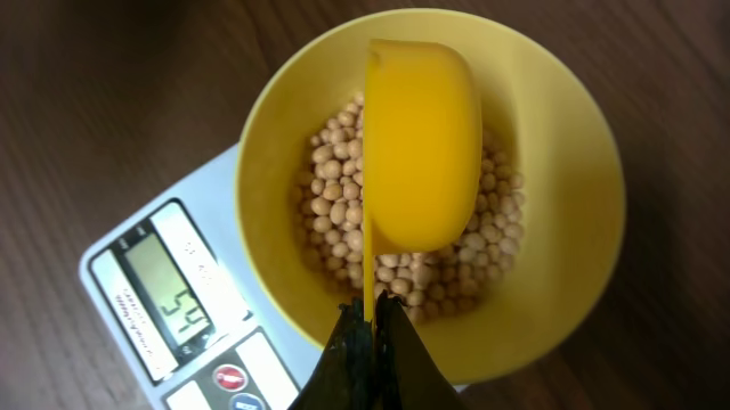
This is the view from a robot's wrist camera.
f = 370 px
Question: how far ahead along the gripper direction is the scoop
Answer: 1.9cm

Question: Question for the scene: gripper goes 7cm ahead in its facing direction — is the bowl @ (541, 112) still beyond it?
A) Yes B) No
Answer: B

Question: aim check on the scale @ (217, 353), tolerance 4cm
A) Yes B) No
Answer: B

Question: What is the lateral distance, with direction, from the gripper tips to the bowl?
A) 6.1cm to the right B) 6.1cm to the left
Answer: A

Question: How far is it, along the gripper's heading, from the fingertips to the scale?
A) 4.9cm B) 0.7cm C) 1.4cm D) 2.6cm
Answer: A

Question: Give the up/down error between the gripper's forward axis and the scoop, measured in the wrist camera view.
A) 4.7cm up B) 4.7cm down
Answer: A

